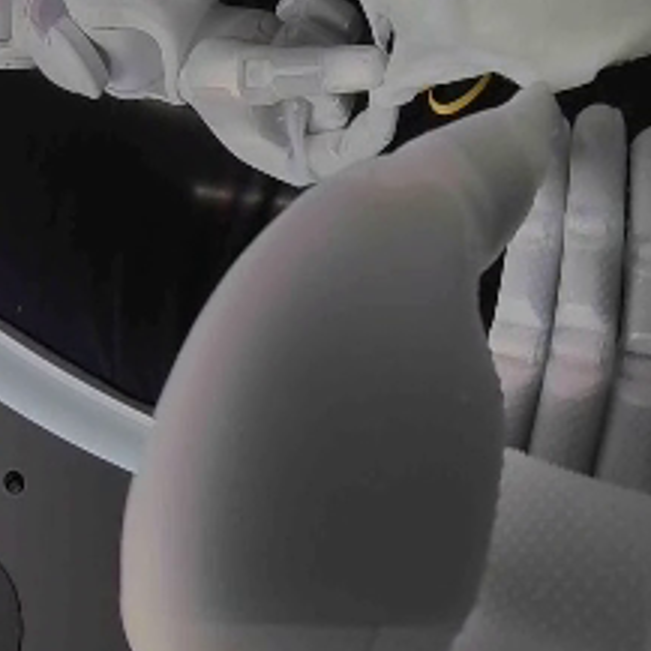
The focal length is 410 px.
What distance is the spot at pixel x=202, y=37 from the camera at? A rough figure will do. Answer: 228 mm
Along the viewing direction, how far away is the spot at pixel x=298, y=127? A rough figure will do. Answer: 240 mm
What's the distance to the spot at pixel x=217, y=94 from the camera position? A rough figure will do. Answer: 228 mm
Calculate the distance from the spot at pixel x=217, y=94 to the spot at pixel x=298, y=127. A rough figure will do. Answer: 52 mm
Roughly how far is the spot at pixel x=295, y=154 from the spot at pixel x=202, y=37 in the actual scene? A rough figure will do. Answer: 84 mm
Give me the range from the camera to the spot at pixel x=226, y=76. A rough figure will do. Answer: 218 mm
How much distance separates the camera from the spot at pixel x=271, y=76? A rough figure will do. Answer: 207 mm
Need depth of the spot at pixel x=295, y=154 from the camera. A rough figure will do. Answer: 249 mm
